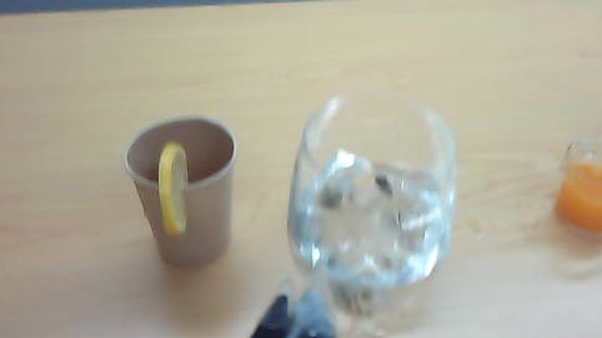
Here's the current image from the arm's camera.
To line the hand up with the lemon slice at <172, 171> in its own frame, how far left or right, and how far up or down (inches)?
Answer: It's 3.9 in to the left and 5.1 in down in the gripper's frame.
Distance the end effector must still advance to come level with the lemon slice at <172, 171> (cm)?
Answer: Roughly 21.1 cm ahead of the tips.
